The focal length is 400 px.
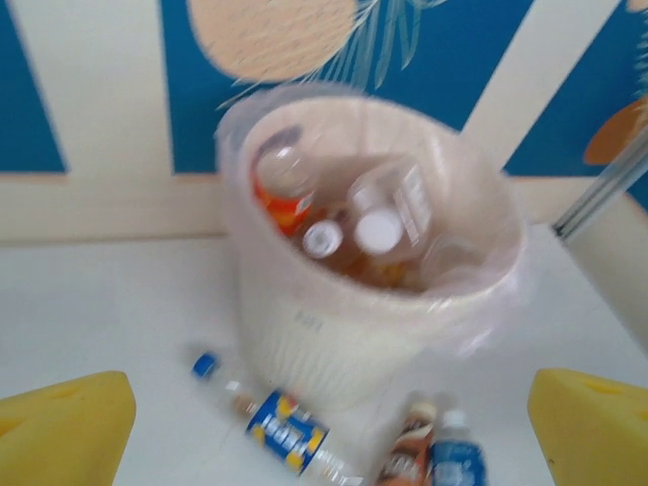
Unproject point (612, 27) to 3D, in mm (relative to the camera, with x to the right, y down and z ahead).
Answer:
(378, -282, 519)

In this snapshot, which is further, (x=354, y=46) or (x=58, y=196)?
(x=58, y=196)

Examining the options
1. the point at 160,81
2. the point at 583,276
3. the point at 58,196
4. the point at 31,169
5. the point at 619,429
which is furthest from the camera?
the point at 583,276

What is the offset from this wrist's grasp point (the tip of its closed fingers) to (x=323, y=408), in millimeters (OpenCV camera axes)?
(-3, 170, 395)

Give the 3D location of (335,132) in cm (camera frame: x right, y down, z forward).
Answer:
(1.3, -12.6, 45.4)

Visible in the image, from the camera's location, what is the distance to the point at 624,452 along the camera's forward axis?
0.07 m

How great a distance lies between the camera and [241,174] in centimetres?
31.4

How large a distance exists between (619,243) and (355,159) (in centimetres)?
63.4

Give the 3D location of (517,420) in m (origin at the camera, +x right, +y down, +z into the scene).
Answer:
(0.272, 0.251, 0.555)

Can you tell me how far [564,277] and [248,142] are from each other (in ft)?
2.29

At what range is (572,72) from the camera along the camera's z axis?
1.847 feet

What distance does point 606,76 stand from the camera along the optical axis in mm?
583

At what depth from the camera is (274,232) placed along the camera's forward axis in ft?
0.92

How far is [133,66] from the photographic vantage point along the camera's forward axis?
16.42 inches

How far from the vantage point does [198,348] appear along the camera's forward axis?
1.705ft

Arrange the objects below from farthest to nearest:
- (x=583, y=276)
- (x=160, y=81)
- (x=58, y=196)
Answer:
(x=583, y=276) → (x=58, y=196) → (x=160, y=81)

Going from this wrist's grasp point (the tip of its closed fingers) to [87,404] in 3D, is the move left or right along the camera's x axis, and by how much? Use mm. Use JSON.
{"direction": "left", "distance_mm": 49}

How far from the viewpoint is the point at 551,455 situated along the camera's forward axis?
3.41 inches

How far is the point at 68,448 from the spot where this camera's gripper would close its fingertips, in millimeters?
53

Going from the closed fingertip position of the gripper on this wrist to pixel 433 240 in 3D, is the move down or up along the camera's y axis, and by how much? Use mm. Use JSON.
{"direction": "up", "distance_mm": 37}

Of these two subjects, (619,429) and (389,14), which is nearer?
(619,429)

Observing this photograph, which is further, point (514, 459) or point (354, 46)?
point (514, 459)

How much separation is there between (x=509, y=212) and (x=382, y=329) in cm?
17.8

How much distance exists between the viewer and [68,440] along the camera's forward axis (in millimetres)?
73

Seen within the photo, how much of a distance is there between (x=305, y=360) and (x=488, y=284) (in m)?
0.18

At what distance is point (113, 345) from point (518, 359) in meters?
0.59

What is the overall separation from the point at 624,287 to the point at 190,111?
84.8 cm
